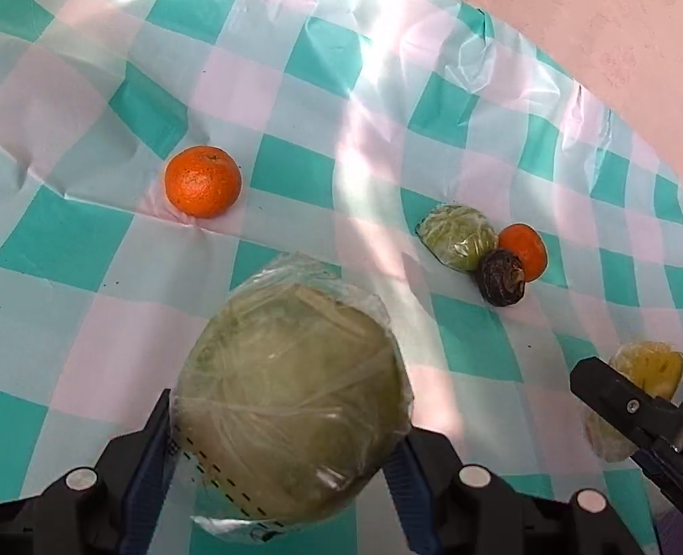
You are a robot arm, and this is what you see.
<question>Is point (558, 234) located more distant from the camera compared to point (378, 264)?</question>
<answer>Yes</answer>
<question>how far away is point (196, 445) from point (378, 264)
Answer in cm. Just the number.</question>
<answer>17.3</answer>
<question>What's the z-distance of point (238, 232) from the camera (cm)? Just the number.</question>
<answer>21.6</answer>
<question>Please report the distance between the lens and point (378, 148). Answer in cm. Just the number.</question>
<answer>32.4</answer>
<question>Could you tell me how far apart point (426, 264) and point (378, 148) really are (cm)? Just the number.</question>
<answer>11.3</answer>
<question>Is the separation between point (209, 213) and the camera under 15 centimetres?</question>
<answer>No</answer>
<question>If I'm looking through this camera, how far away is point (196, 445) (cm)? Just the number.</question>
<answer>8.9</answer>
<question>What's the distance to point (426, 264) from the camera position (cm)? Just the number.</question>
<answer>26.8</answer>
